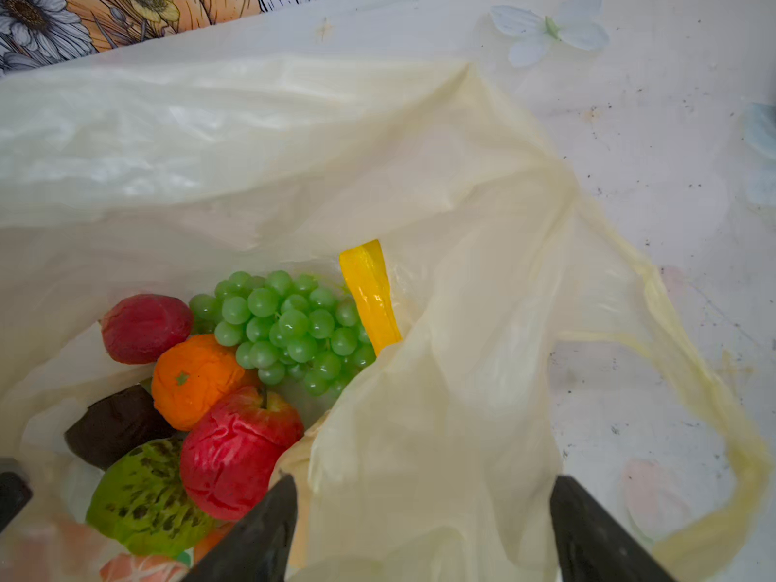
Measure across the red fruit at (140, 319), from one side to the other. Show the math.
True span ≈ 4.9 cm
Opposite edges: (126, 298), (163, 352)
Span in pixels = sqrt((163 - 126)^2 + (352 - 298)^2) = 65 px
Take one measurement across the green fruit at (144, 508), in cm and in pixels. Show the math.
True span ≈ 6.1 cm
Opposite edges: (124, 456), (162, 554)
Span in pixels = sqrt((162 - 124)^2 + (554 - 456)^2) = 105 px
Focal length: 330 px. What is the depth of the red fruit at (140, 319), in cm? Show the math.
Depth = focal length * true span / span in pixels = 330 * 4.9 / 65 = 24.9 cm
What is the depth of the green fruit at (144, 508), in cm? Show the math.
Depth = focal length * true span / span in pixels = 330 * 6.1 / 105 = 19.2 cm
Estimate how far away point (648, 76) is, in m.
0.279
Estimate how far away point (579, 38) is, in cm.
30.4
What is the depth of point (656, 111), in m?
0.268
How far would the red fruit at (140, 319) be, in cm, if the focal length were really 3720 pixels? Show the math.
Depth = focal length * true span / span in pixels = 3720 * 4.9 / 65 = 280.4 cm
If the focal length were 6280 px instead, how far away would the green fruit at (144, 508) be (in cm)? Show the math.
Depth = focal length * true span / span in pixels = 6280 * 6.1 / 105 = 364.8 cm
